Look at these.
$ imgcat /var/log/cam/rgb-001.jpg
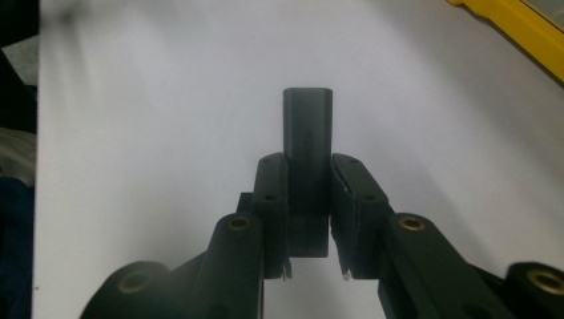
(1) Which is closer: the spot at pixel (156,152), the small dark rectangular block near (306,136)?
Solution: the small dark rectangular block near (306,136)
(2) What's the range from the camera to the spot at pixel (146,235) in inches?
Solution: ~7.3 in
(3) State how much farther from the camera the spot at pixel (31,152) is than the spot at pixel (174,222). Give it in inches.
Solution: ~7.9 in
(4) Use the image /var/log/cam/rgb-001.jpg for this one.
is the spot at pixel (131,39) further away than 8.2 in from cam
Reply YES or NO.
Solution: YES
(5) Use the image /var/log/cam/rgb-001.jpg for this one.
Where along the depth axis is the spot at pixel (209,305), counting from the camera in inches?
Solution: ~1.8 in
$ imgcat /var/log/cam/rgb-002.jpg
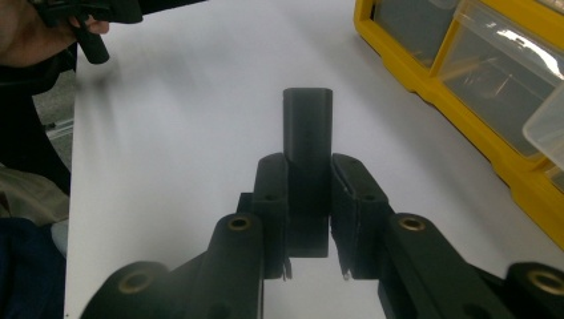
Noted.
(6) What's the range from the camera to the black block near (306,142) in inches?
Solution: ~3.7 in
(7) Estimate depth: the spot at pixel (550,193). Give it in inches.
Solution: ~8.2 in
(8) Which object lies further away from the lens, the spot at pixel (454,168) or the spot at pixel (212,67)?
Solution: the spot at pixel (212,67)
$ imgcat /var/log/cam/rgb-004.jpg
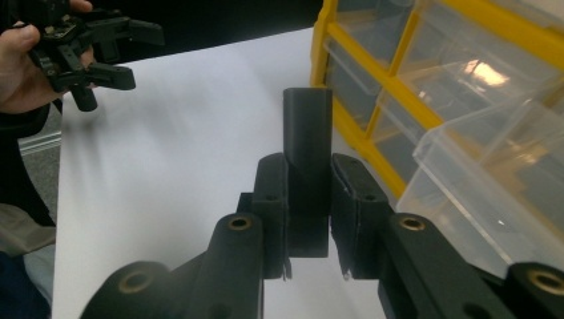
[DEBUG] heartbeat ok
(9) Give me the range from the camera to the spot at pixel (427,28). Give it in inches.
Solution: ~9.2 in
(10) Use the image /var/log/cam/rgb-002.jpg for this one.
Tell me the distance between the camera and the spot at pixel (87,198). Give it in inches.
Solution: ~10.5 in
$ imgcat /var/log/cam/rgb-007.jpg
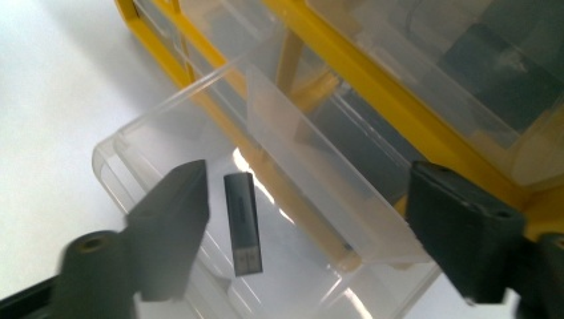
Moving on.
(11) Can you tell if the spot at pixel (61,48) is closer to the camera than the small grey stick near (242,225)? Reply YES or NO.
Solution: NO
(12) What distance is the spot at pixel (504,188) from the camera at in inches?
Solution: ~4.0 in
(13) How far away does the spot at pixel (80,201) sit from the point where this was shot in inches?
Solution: ~11.2 in
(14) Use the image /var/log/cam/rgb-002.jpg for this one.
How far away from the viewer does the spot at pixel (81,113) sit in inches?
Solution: ~13.1 in
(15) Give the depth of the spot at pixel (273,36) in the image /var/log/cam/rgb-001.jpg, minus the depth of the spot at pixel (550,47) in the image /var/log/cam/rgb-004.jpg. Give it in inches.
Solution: 3.4 in
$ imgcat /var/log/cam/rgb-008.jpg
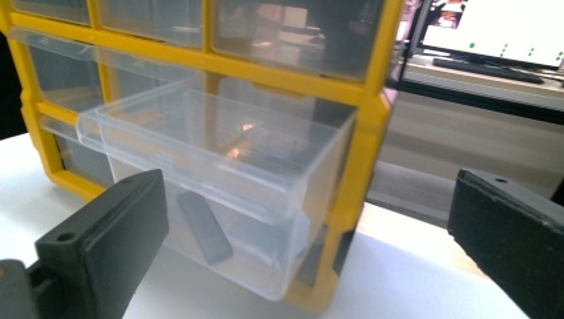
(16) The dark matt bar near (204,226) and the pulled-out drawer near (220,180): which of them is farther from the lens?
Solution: the dark matt bar
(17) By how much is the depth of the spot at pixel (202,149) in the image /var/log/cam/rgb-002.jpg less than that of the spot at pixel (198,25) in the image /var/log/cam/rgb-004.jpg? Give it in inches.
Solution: 13.2 in
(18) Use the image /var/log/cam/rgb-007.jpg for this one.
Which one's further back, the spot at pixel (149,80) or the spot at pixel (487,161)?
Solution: the spot at pixel (149,80)
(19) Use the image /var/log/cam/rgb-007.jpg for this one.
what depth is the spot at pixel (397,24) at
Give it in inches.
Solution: ~4.0 in
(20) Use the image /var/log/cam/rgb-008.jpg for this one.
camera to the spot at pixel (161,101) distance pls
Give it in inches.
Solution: ~7.2 in
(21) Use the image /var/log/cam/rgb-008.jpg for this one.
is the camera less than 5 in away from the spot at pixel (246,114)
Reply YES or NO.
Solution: NO
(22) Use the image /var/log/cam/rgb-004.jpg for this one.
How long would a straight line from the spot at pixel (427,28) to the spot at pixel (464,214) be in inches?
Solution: ~6.7 in
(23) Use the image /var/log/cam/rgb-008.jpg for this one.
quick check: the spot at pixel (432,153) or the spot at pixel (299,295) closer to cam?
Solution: the spot at pixel (299,295)
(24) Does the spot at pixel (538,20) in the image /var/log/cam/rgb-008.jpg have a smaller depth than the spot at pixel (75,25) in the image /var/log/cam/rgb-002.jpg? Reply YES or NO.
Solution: NO
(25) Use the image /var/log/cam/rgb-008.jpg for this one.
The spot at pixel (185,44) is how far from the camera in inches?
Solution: ~8.9 in
